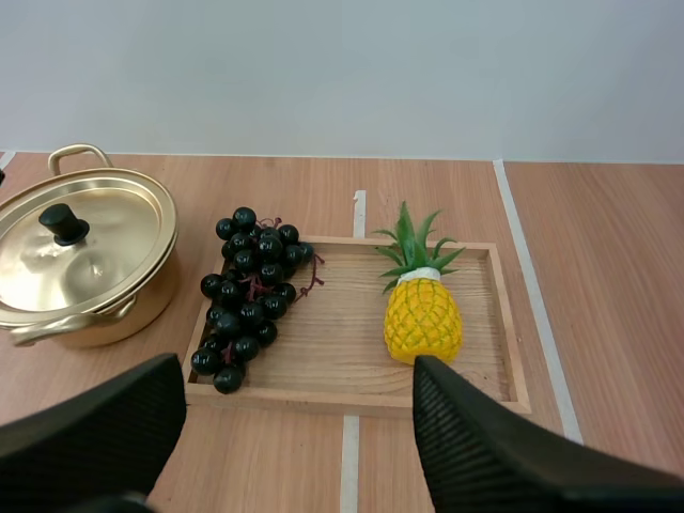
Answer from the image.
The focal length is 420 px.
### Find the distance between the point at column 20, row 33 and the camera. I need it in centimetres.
Estimated at 40.5 centimetres.

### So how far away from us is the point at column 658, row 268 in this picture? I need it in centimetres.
About 39.4 centimetres.

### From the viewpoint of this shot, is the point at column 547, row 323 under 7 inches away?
nope

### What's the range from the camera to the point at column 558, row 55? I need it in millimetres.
Roughly 394 millimetres.

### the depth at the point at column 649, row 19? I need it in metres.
About 0.367 metres from the camera.

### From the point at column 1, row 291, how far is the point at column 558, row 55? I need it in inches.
About 20.5 inches.

